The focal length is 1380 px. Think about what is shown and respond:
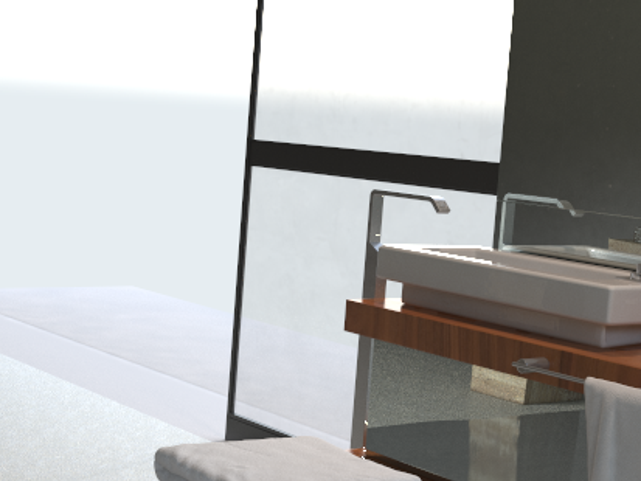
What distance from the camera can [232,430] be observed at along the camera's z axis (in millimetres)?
4923

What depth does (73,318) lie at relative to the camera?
7.38 meters

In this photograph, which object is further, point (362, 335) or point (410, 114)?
point (410, 114)

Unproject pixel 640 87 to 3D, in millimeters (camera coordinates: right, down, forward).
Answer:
(776, -375, 3462)

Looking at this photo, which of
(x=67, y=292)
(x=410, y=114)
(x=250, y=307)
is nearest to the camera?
(x=410, y=114)

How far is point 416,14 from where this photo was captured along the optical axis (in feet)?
22.1

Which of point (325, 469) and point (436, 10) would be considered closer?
point (325, 469)

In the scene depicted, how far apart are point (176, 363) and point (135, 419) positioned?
120cm

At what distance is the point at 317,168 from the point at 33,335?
268cm

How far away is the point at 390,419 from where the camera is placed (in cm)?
356

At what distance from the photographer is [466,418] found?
3356 millimetres

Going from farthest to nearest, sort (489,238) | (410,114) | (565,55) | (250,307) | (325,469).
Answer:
1. (250,307)
2. (410,114)
3. (489,238)
4. (565,55)
5. (325,469)

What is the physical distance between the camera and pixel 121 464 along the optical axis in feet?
14.7

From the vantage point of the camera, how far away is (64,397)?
5.39 m

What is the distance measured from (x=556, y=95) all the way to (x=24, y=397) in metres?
2.62

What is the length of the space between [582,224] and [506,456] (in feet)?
2.28

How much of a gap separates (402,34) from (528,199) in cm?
320

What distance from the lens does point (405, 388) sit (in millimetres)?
3515

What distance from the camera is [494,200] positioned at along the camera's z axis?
6.24 meters

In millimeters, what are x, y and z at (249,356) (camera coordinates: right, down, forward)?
(-594, 956, 11422)

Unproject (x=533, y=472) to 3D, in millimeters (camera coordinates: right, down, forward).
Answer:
(475, 523, 3196)

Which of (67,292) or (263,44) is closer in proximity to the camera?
(263,44)

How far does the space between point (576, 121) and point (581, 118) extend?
0.05 ft
